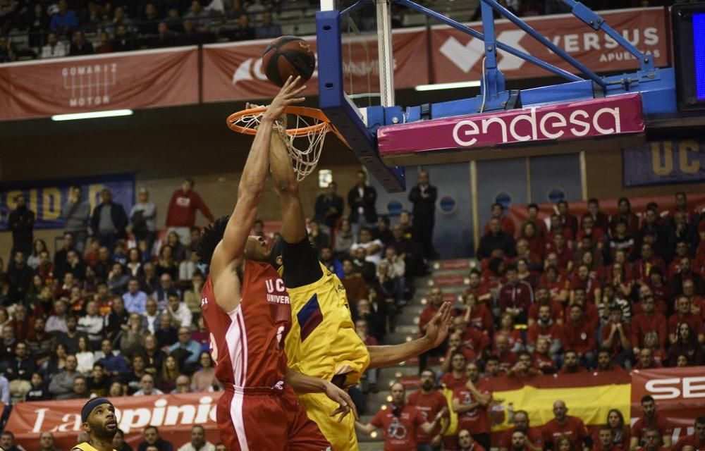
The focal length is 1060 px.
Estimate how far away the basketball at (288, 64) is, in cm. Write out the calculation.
Edge pixels: (261, 61), (316, 61)
Physical size ≈ 30.9 cm
Size in pixels = 316 − 261 = 55 px
Depth = focal length × physical size / size in pixels = 1060 × 30.9 / 55 = 595.5 cm
